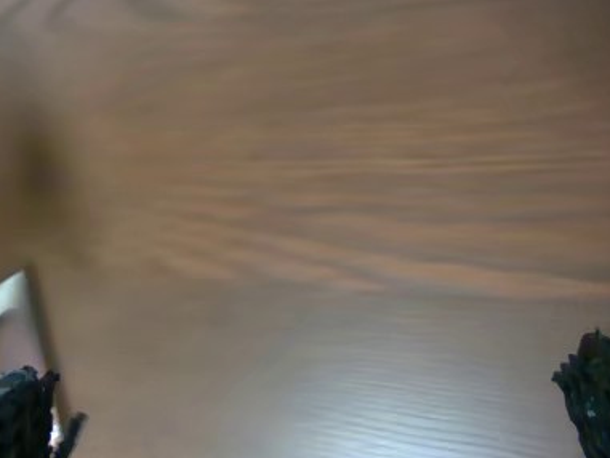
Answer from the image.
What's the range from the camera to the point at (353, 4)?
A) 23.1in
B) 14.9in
B
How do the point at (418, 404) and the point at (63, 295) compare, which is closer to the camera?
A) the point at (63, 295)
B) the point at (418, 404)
B
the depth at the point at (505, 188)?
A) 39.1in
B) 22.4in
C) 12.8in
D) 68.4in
C
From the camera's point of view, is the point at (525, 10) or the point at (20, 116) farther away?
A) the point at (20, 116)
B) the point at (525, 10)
A
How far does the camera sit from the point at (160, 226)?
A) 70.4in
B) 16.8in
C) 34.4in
B
